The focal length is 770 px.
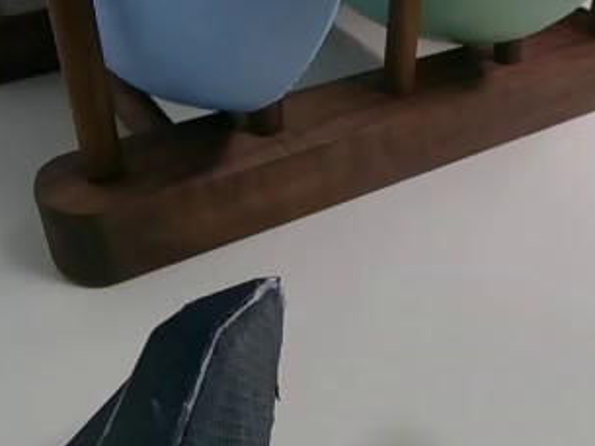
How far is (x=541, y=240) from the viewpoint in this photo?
0.578 ft

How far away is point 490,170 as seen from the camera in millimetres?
198

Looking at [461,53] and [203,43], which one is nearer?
[203,43]

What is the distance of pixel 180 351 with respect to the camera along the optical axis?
0.078 meters

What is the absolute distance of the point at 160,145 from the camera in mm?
174

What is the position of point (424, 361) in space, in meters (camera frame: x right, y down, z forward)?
(0.025, 0.027, 0.147)

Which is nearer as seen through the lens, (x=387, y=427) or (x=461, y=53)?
(x=387, y=427)

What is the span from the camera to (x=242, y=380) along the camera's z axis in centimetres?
9.0

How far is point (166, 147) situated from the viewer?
17.4cm

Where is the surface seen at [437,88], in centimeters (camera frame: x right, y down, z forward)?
(3.6, -3.5, 19.7)

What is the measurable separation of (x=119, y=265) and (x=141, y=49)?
0.144ft

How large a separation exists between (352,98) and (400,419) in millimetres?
86

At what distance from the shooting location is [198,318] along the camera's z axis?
0.086 metres

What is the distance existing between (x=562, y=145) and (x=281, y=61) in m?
0.094

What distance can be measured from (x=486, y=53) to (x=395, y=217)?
0.064 meters

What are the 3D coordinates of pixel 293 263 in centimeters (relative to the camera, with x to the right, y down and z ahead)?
(-0.1, 0.9, 16.9)

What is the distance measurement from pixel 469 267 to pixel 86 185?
0.272 ft

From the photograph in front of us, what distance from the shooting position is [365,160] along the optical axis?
0.610ft

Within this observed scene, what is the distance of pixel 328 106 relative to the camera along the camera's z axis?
0.618ft
